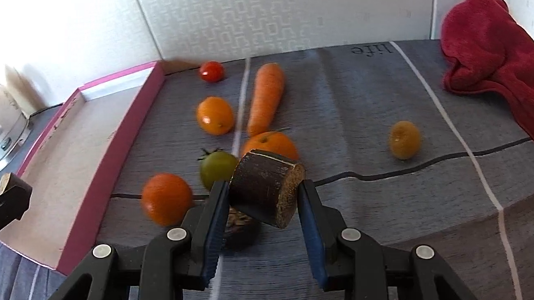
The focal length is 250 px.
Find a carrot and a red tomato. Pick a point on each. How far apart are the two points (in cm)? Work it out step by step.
Carrot: at (269, 79), depth ≈ 24.1 cm
Red tomato: at (212, 72), depth ≈ 29.6 cm
Offset across the image ≈ 6.9 cm
Depth offset = 29.6 - 24.1 = 5.5 cm
Distance = sqrt(offset across the image^2 + depth offset^2) = sqrt(6.9^2 + 5.5^2) = 8.8 cm
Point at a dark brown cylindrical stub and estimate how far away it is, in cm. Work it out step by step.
Pixel: (264, 181)
Edge pixels: (254, 217), (279, 155)
Size in pixels = sqrt((279 - 254)^2 + (217 - 155)^2) = 67 px
Actual size ≈ 3.2 cm
Distance from the camera = focal length * actual size / size in pixels = 250 * 3.2 / 67 = 11.9 cm
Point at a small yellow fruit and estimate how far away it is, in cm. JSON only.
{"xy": [404, 135], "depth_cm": 16.0}
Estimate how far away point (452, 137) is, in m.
0.167
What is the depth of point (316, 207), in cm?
9.6
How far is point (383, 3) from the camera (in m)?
0.269
